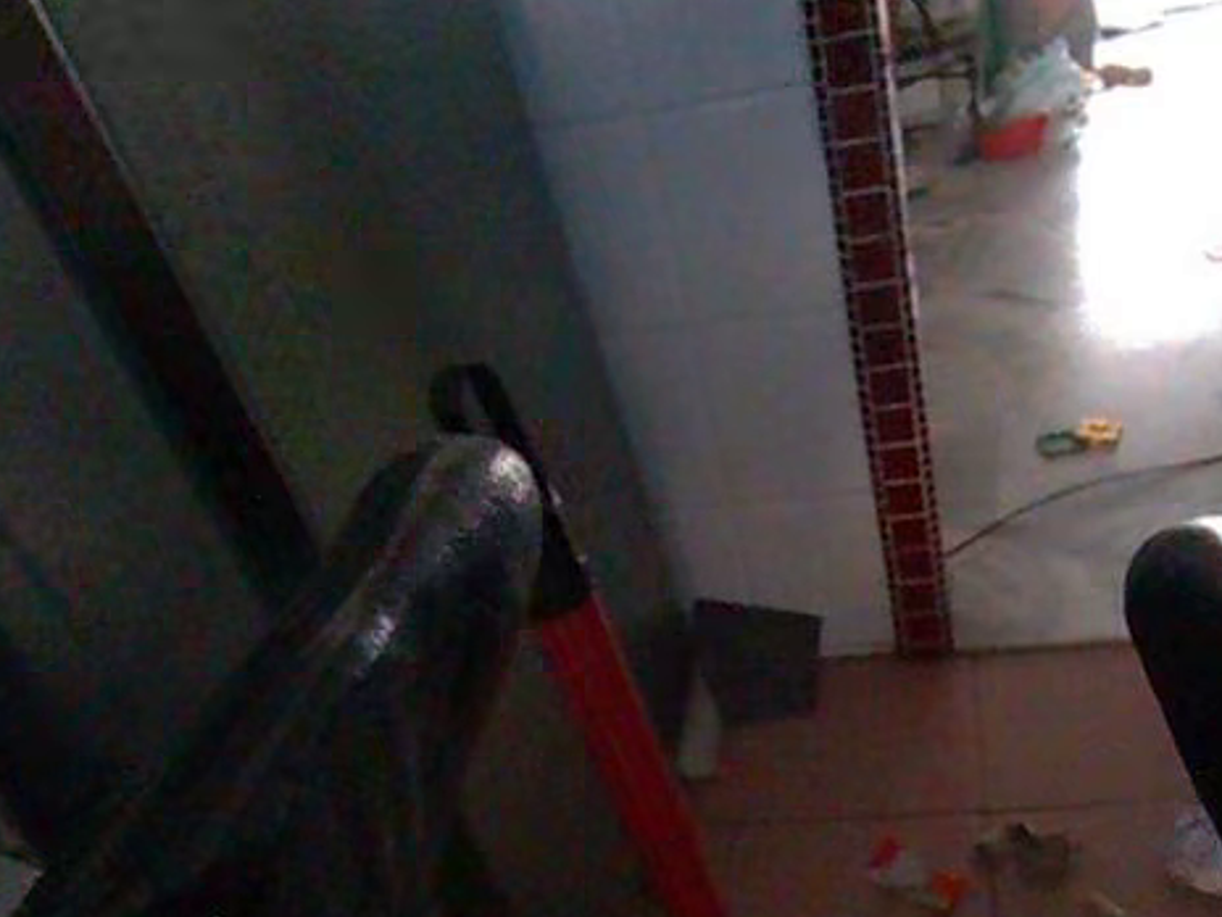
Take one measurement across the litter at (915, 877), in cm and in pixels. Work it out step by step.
Physical size ≈ 10.6 cm
Opposite edges: (872, 854), (957, 900)
Size in pixels = √((957 − 872)² + (900 − 854)²) = 97 px
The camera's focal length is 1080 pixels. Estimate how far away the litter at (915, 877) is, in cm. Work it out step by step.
Depth = focal length × physical size / size in pixels = 1080 × 10.6 / 97 = 118.0 cm
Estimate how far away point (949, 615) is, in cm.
138.8
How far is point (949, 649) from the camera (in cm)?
141.1
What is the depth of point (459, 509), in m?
0.090
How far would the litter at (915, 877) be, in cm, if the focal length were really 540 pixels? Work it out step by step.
Depth = focal length × physical size / size in pixels = 540 × 10.6 / 97 = 59.0 cm
